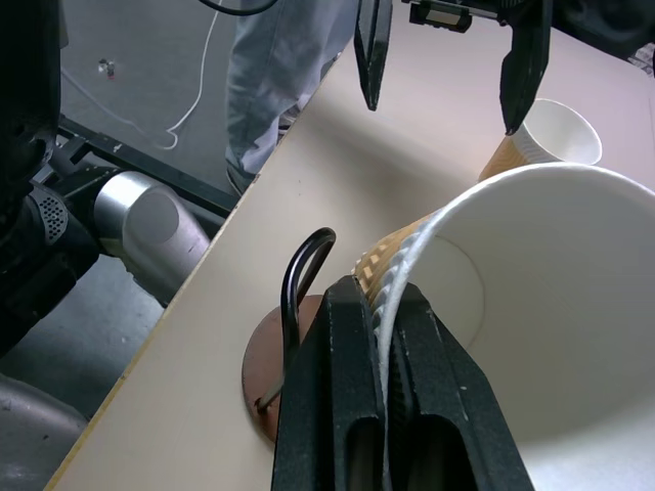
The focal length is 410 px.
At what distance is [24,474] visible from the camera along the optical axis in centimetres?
33.7

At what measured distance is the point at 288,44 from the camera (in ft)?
2.75

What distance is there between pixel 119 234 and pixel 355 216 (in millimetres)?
235

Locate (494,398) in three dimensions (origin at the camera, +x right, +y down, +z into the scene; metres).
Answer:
(0.027, 0.023, 0.062)

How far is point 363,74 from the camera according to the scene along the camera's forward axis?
0.19m

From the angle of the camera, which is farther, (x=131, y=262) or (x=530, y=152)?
(x=131, y=262)

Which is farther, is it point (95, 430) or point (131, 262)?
point (131, 262)

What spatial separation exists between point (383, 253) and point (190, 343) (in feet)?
0.66

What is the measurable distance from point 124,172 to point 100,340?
0.70 metres

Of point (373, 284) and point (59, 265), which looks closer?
point (373, 284)

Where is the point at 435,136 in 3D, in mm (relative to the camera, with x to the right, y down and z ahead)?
(111, -107, 393)

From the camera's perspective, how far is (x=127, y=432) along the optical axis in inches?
8.84

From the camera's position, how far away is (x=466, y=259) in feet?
0.46

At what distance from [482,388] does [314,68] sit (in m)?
0.96

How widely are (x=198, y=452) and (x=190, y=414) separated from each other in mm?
21

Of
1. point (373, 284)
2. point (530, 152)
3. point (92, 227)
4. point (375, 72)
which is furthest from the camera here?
point (92, 227)

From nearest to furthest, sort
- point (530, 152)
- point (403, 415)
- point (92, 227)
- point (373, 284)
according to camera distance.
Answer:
point (403, 415) → point (373, 284) → point (530, 152) → point (92, 227)

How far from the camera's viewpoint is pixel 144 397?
0.23 metres

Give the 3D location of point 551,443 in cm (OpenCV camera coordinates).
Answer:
(6.5, 5.6, 11.4)

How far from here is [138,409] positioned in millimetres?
231

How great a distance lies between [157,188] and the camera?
1.340ft

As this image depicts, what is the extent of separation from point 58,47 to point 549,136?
337mm

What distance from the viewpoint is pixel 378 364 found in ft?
0.21
